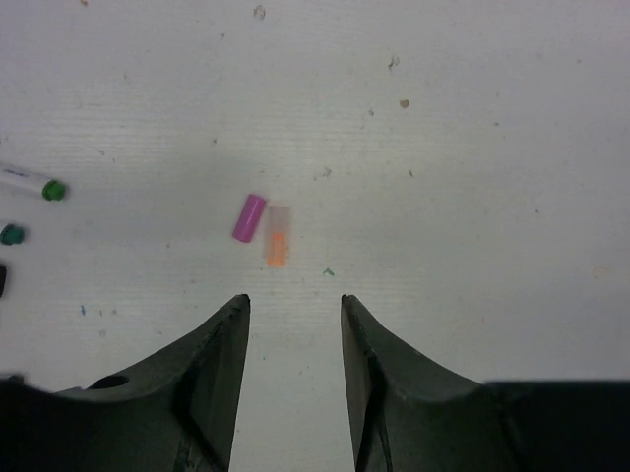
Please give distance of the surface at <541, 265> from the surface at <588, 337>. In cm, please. 8.3
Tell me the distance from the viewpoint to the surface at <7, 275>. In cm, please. 22.9
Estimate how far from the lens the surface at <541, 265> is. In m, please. 0.299
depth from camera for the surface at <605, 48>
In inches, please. 11.0
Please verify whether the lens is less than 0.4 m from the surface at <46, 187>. yes
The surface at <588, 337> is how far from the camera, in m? 0.319
